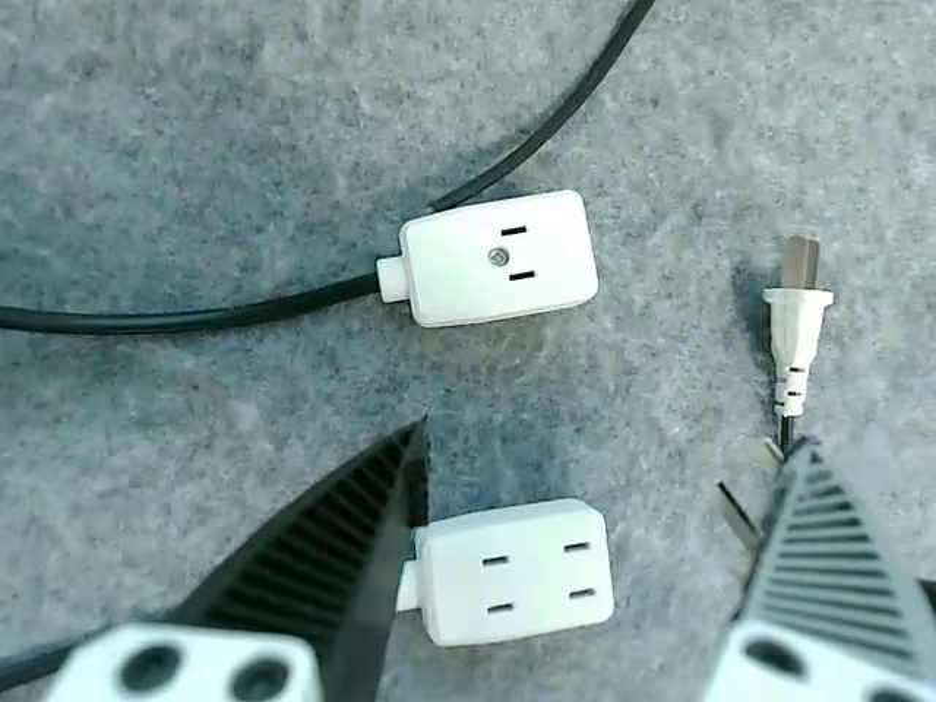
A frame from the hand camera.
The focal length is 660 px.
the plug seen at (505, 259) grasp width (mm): 33
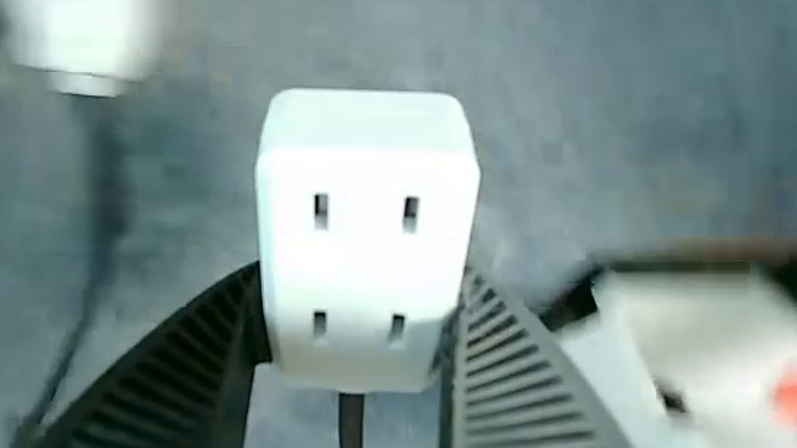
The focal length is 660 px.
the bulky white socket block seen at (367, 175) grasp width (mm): 33
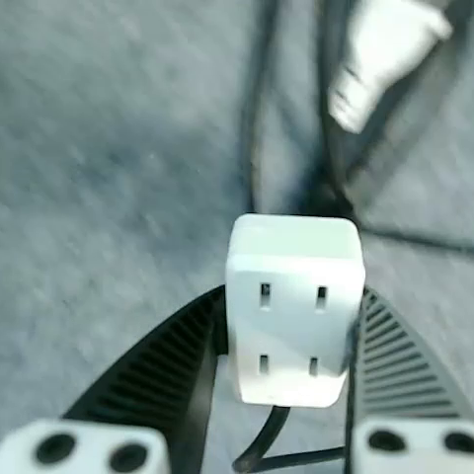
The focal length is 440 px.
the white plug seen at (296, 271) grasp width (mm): 34
